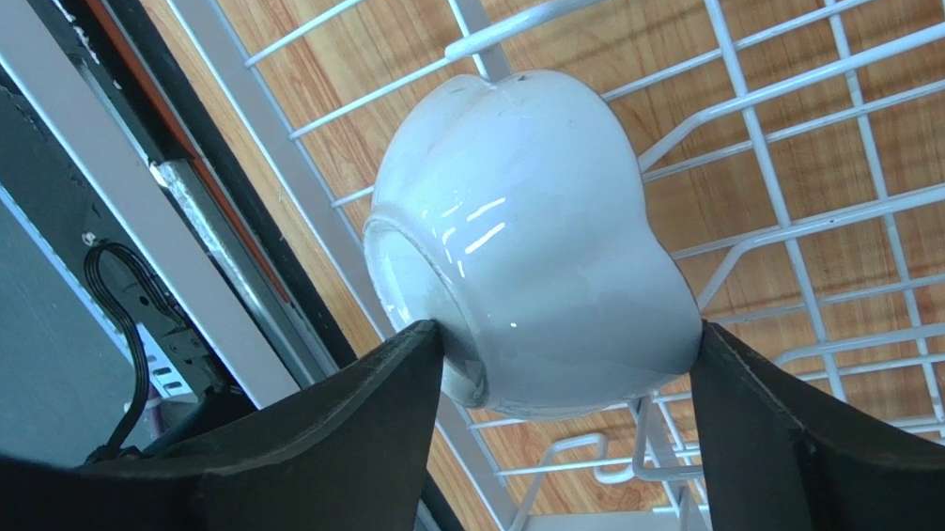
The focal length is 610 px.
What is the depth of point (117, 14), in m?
0.277
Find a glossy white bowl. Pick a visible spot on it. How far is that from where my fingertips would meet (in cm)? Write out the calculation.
Where the fingertips would meet: at (559, 337), depth ≈ 14.9 cm
Glossy white bowl: at (533, 250), depth ≈ 11.8 cm
Forward = object depth − fingertip depth = 11.8 − 14.9 = -3.1 cm
Right of the fingertips ≈ -0.5 cm
Down from the fingertips ≈ -2.0 cm
Total distance = √(forward² + right² + down²) = √((-3.1)² + (-0.5)² + (-2.0)²) = 3.7 cm
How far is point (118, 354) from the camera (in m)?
0.371
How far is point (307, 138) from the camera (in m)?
0.259
